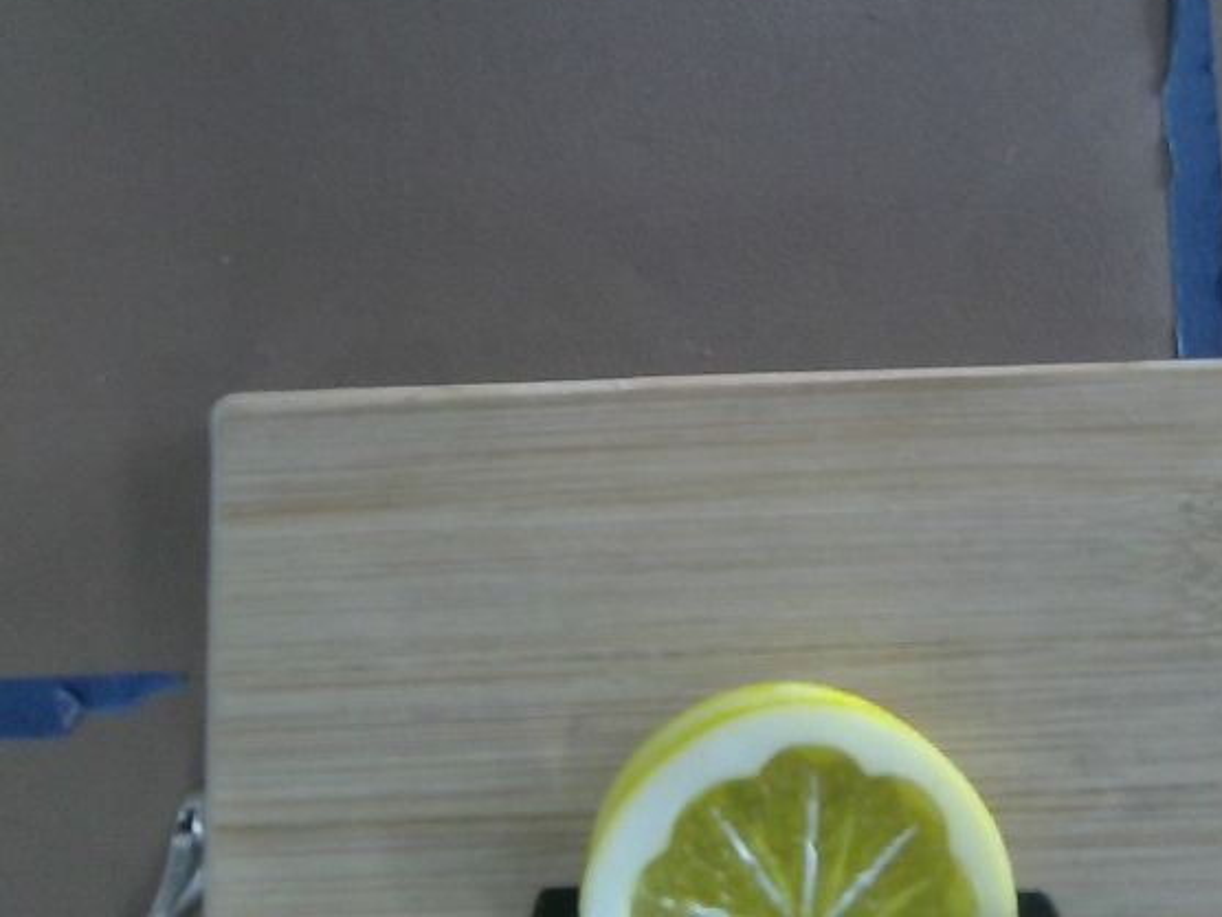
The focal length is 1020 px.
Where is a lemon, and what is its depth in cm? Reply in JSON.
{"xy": [783, 801], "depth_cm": 12.8}
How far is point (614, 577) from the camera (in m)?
0.158
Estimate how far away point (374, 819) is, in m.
0.154
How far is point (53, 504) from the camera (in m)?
0.175
